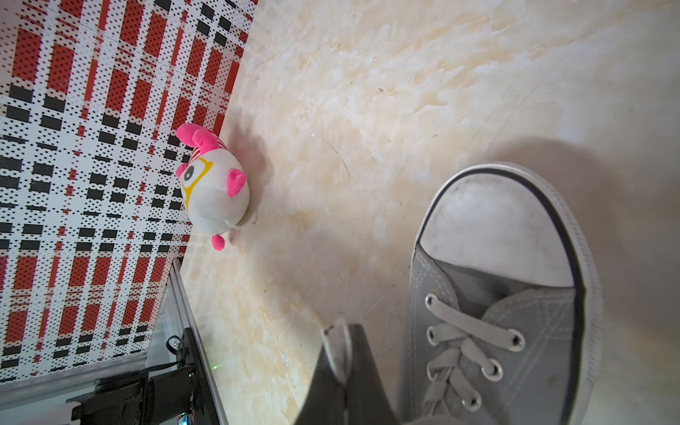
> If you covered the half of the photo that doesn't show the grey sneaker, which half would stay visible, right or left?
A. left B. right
B
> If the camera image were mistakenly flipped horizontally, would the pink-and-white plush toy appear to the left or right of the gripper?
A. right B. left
A
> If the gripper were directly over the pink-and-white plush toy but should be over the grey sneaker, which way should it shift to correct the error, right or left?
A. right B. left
A
